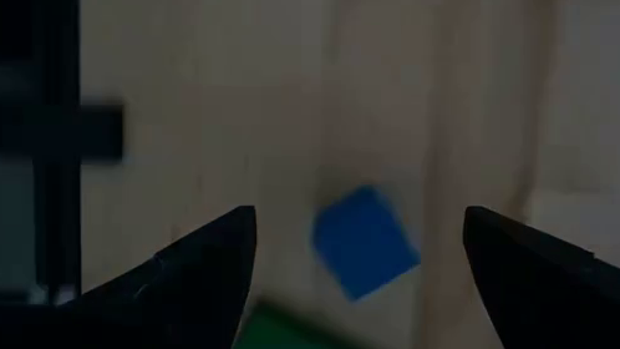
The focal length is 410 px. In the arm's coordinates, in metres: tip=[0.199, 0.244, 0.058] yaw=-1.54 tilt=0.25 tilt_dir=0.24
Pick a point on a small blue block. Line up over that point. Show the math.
Small blue block: pixel (361, 243)
Going straight down, the gripper lands at: (358, 175)
Error right in the image ≈ 0.001 m
Error up in the image ≈ -0.021 m
Image right, in the arm's axes = (cos(yaw), sin(yaw)) = (cos(-1.54), sin(-1.54)) = (0.031, -1.000)
Image up, in the arm's axes = (-sin(yaw), cos(yaw)) = (1.000, 0.031)
Move = error right × image right + error up × image up = 0.001 × (0.031, -1.000) + (-0.021) × (1.000, 0.031) = (-0.021, -0.002) m
Goal = tip + move = (0.199, 0.244) + (-0.021, -0.002) = (0.178, 0.242) m
Distance to move = √((-0.021)² + (-0.002)²) = 0.021 m
Lined up to begin with (within 0.02 m)? 0.021 ≥ 0.02, so no
